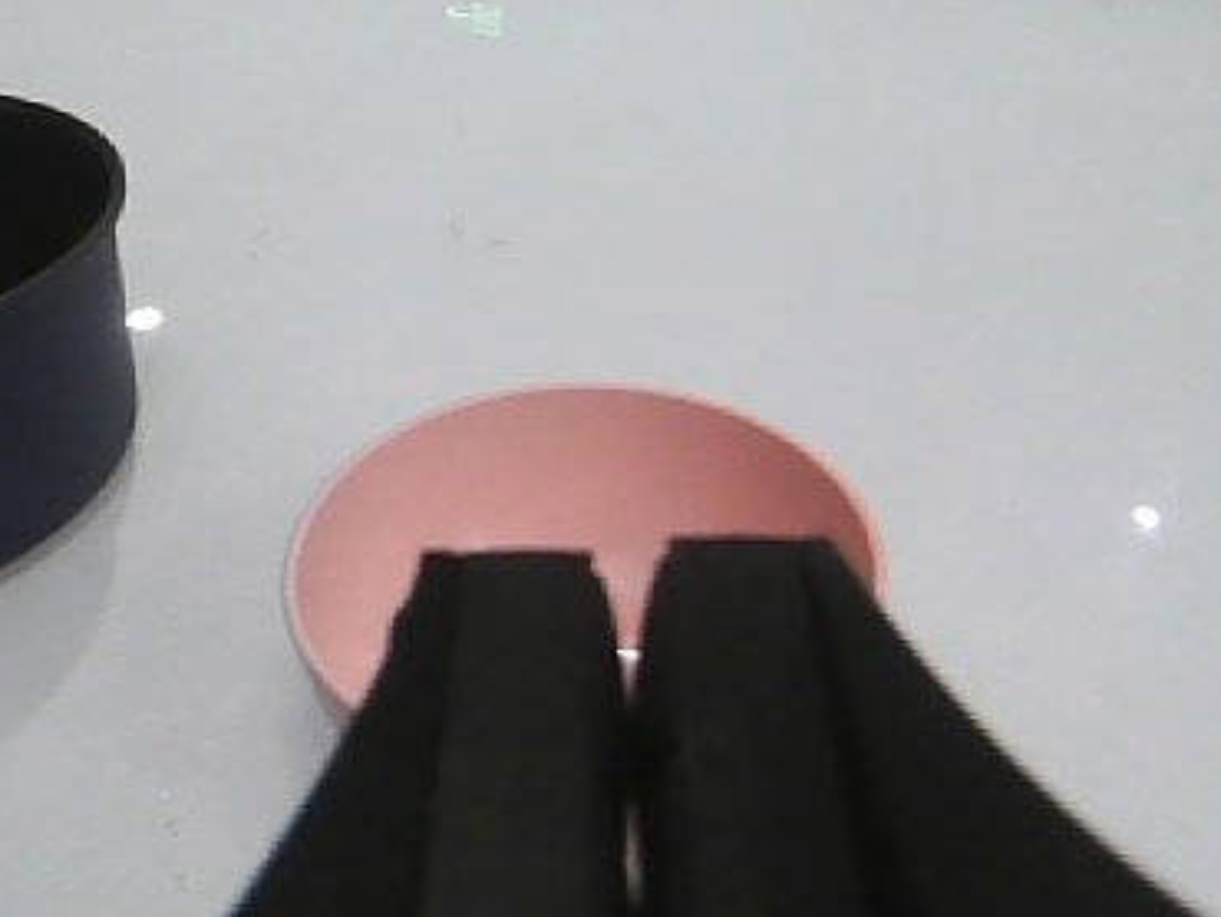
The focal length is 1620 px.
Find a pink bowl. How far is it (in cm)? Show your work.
Position in the image: (612, 473)
Edges: (288, 576), (840, 479)
Apparent size = sqrt((840 - 288)^2 + (576 - 479)^2) = 560 px
Physical size ≈ 13.5 cm
Distance from the camera = focal length * physical size / apparent size = 1620 * 13.5 / 560 = 39.1 cm
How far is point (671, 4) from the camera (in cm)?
84.9
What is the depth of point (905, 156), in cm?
69.1
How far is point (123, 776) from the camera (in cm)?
38.5
